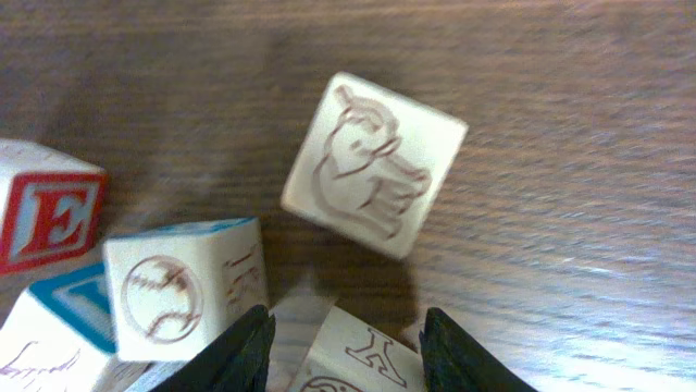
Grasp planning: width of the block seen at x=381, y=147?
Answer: Around 0.030 metres, I'd say.
